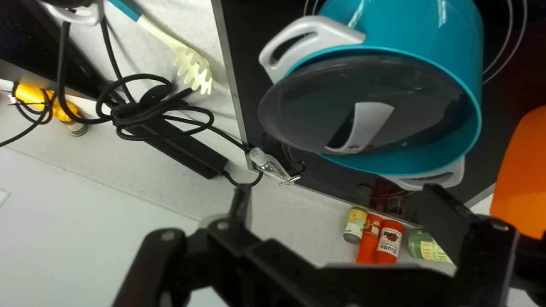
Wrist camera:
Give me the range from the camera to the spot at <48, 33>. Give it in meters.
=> 0.373 metres
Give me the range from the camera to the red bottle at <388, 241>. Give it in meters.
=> 0.463 metres
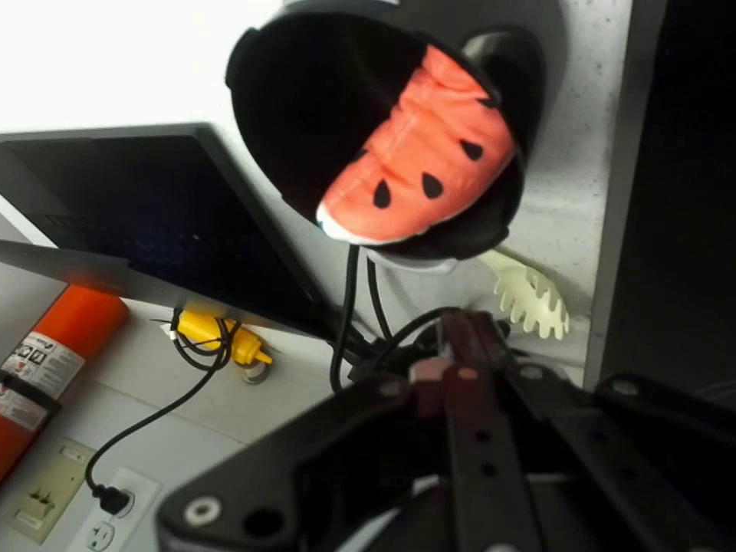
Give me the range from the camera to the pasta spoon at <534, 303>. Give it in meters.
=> 0.336 metres
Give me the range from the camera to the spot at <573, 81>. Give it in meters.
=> 0.235 metres
